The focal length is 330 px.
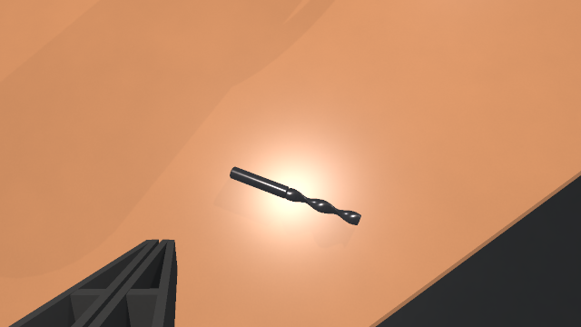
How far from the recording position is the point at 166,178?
0.542 feet

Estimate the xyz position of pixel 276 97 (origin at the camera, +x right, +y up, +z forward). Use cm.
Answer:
(-0.7, 3.5, 17.6)

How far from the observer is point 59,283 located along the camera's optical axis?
152mm

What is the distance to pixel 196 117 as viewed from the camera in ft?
0.573

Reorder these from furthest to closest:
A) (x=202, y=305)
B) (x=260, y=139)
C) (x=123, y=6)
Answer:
(x=123, y=6)
(x=260, y=139)
(x=202, y=305)

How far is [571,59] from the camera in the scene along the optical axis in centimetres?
17.7

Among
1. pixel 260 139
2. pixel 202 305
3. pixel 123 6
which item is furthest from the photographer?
pixel 123 6

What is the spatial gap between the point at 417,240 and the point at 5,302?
0.189 metres

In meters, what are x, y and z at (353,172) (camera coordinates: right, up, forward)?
(0.031, -0.004, 0.163)

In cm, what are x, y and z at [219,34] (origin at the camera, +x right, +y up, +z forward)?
(-4.1, 7.3, 18.9)

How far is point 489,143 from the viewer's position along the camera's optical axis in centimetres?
16.5

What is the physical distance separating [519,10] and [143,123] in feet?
0.711

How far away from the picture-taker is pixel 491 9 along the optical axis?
0.188m

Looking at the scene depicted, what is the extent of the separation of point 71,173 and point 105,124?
0.029m

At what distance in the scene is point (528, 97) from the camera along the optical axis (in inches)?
6.75

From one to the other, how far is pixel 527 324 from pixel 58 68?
1176 millimetres

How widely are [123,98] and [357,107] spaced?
12.5 cm

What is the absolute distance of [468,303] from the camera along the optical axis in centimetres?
93.2

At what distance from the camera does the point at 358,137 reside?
168 mm

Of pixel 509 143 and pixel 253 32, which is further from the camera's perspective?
pixel 253 32

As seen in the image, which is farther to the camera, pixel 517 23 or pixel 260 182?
pixel 517 23

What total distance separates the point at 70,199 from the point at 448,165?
0.187 m
